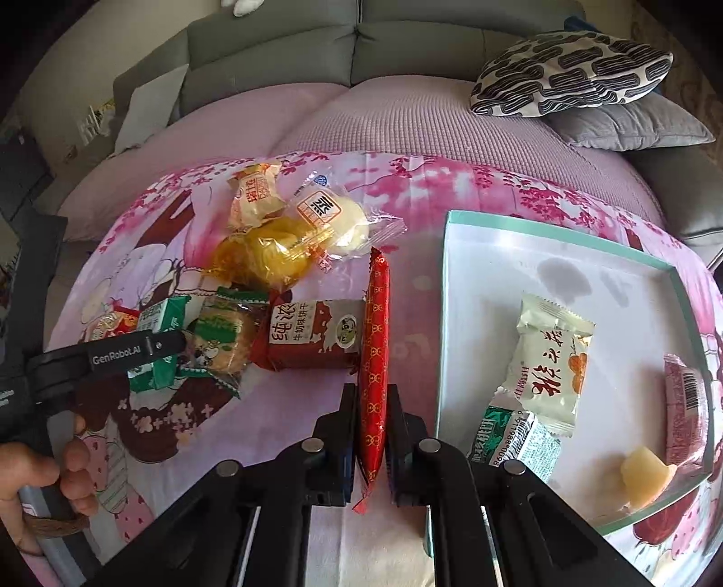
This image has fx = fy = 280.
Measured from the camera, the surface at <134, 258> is 24.3 centimeters away.
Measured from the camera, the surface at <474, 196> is 24.8 centimeters away.
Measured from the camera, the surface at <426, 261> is 21.4 centimeters away.
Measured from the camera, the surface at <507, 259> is 20.5 centimeters away.
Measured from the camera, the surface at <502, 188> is 25.3 centimeters away.
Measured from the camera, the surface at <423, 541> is 12.0 centimeters away.
